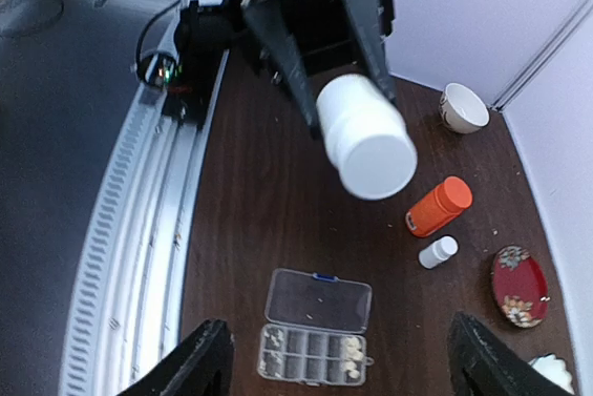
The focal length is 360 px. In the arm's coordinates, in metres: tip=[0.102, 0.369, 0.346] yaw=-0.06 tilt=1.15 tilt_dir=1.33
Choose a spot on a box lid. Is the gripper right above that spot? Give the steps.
Box lid: at (312, 301)
Where the gripper would land: (228, 377)
Offset right in the image ≈ 0.096 m
Offset up in the image ≈ 0.107 m
Image right, in the arm's axes = (cos(yaw), sin(yaw)) = (cos(-0.06), sin(-0.06)) = (0.998, -0.060)
Image up, in the arm's axes = (-sin(yaw), cos(yaw)) = (0.060, 0.998)
Move = offset right × image right + offset up × image up = 0.096 × (0.998, -0.060) + 0.107 × (0.060, 0.998) = (0.102, 0.101) m
Target = tip + move = (0.102, 0.369) + (0.102, 0.101) = (0.204, 0.470) m
Length of the move = √(0.102² + 0.101²) = 0.144 m
Lined up (within 0.02 m)? 0.144 ≥ 0.02, so no
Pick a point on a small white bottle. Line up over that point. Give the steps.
Small white bottle: at (445, 247)
Where the gripper would land: (228, 377)
Offset right in the image ≈ 0.274 m
Offset up in the image ≈ 0.184 m
Image right, in the arm's axes = (cos(yaw), sin(yaw)) = (cos(-0.06), sin(-0.06)) = (0.998, -0.060)
Image up, in the arm's axes = (-sin(yaw), cos(yaw)) = (0.060, 0.998)
Move = offset right × image right + offset up × image up = 0.274 × (0.998, -0.060) + 0.184 × (0.060, 0.998) = (0.284, 0.167) m
Target = tip + move = (0.102, 0.369) + (0.284, 0.167) = (0.386, 0.536) m
Length of the move = √(0.284² + 0.167²) = 0.329 m
Lined up before moving (within 0.02 m)? 0.329 ≥ 0.02, so no
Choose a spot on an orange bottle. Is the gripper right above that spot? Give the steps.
Orange bottle: at (449, 198)
Where the gripper would land: (228, 377)
Offset right in the image ≈ 0.254 m
Offset up in the image ≈ 0.232 m
Image right, in the arm's axes = (cos(yaw), sin(yaw)) = (cos(-0.06), sin(-0.06)) = (0.998, -0.060)
Image up, in the arm's axes = (-sin(yaw), cos(yaw)) = (0.060, 0.998)
Move = offset right × image right + offset up × image up = 0.254 × (0.998, -0.060) + 0.232 × (0.060, 0.998) = (0.267, 0.216) m
Target = tip + move = (0.102, 0.369) + (0.267, 0.216) = (0.369, 0.585) m
Length of the move = √(0.267² + 0.216²) = 0.343 m
Lined up (within 0.02 m)? 0.343 ≥ 0.02, so no
